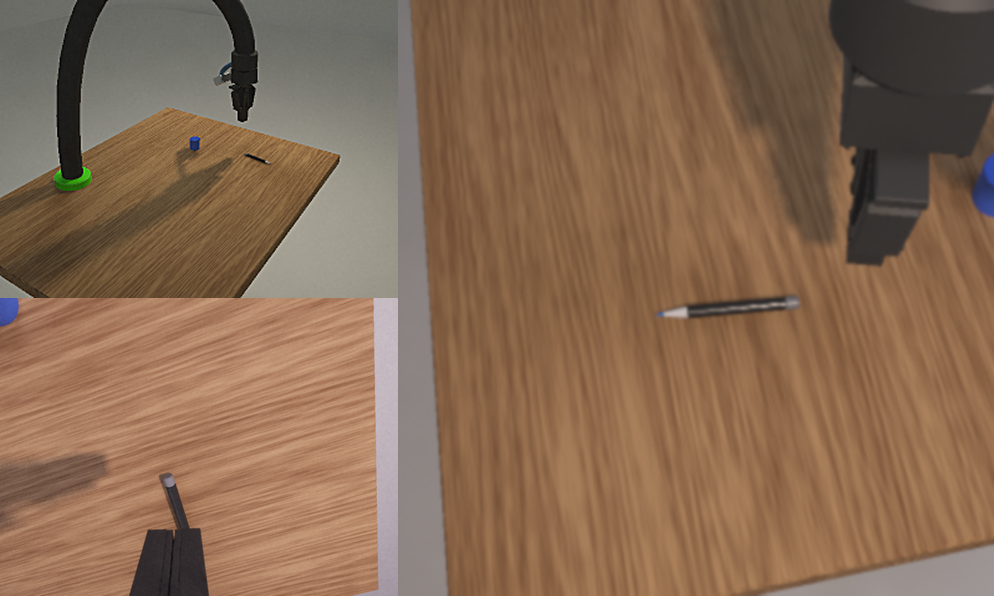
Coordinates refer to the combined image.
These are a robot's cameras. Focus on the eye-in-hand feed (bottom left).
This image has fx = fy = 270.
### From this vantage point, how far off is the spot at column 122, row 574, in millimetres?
The depth is 265mm.

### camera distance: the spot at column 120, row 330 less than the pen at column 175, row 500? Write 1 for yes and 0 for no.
1

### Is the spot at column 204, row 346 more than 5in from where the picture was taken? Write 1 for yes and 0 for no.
1

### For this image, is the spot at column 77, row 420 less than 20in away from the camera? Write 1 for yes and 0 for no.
1

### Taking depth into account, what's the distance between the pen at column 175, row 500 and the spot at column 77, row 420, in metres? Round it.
0.09m or so.

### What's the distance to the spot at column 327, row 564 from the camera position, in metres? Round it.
Looks like 0.27m.

